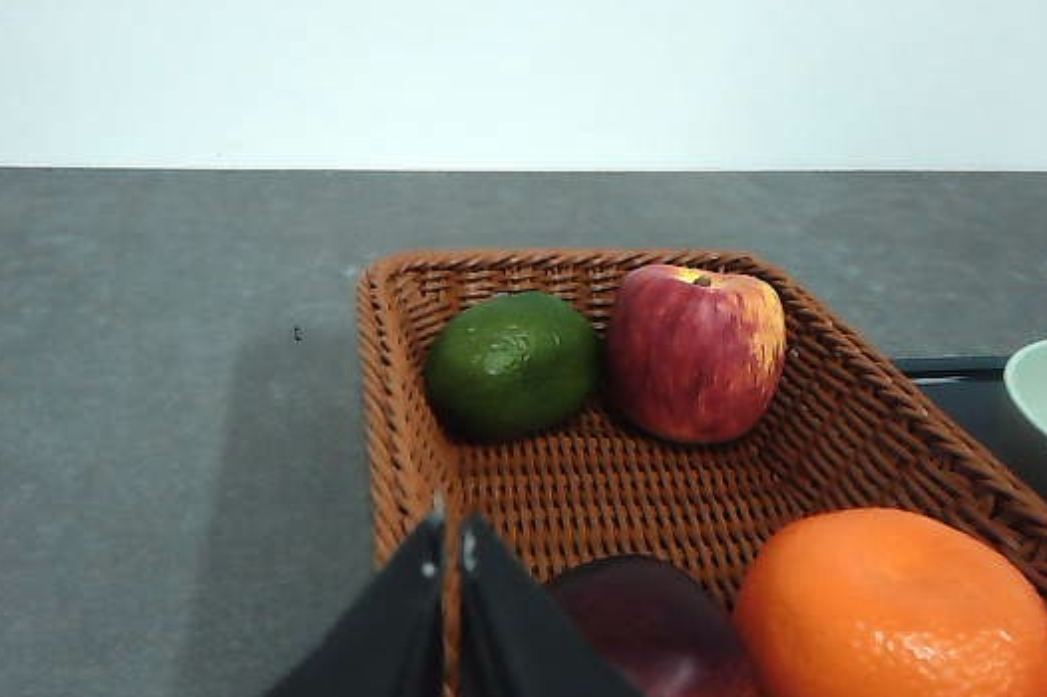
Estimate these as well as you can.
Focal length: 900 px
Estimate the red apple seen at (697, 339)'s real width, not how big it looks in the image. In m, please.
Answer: Roughly 0.067 m.
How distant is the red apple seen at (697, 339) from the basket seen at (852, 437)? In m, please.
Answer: Around 0.066 m, point to point.
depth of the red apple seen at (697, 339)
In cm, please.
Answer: It's 34.4 cm away.
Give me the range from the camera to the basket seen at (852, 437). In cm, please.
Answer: 33.5 cm.
